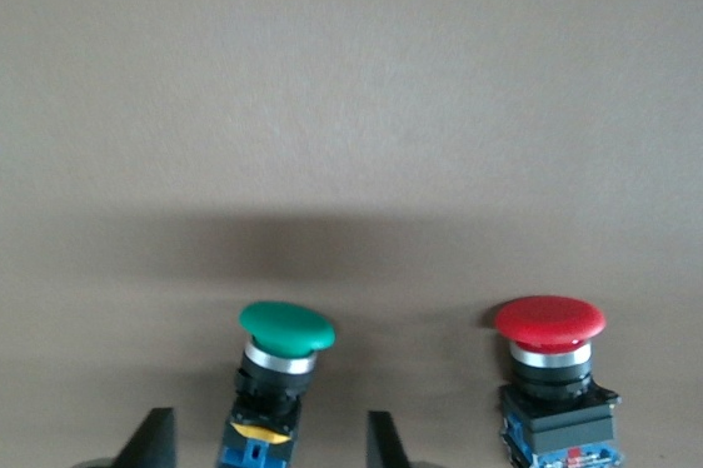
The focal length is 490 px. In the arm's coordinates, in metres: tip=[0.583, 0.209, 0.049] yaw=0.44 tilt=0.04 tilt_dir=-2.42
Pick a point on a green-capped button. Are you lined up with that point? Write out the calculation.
Green-capped button: pixel (287, 330)
Going straight down, the gripper lands at: (281, 399)
Gap right in the picture ≈ 0.002 m
Gap up in the picture ≈ 0.028 m
Picture right, in the arm's axes = (cos(yaw), sin(yaw)) = (cos(0.44), sin(0.44)) = (0.905, 0.426)
Picture up, in the arm's axes = (-sin(yaw), cos(yaw)) = (-0.426, 0.905)
Move = gap right × picture right + gap up × picture up = 0.002 × (0.905, 0.426) + 0.028 × (-0.426, 0.905) = (-0.010, 0.026) m
Goal = tip + move = (0.583, 0.209) + (-0.010, 0.026) = (0.573, 0.235) m
Length of the move = √((-0.010)² + 0.026²) = 0.028 m
Lined up (within 0.02 m)? 0.028 ≥ 0.02, so no
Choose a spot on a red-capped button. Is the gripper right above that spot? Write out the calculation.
Red-capped button: pixel (546, 324)
Going straight down, the gripper lands at: (281, 399)
Gap right in the picture ≈ 0.102 m
Gap up in the picture ≈ 0.031 m
Picture right, in the arm's axes = (cos(yaw), sin(yaw)) = (cos(0.44), sin(0.44)) = (0.905, 0.426)
Picture up, in the arm's axes = (-sin(yaw), cos(yaw)) = (-0.426, 0.905)
Move = gap right × picture right + gap up × picture up = 0.102 × (0.905, 0.426) + 0.031 × (-0.426, 0.905) = (0.079, 0.072) m
Goal = tip + move = (0.583, 0.209) + (0.079, 0.072) = (0.662, 0.281) m
Length of the move = √(0.079² + 0.072²) = 0.107 m
Lined up (within 0.02 m)? 0.107 ≥ 0.02, so no
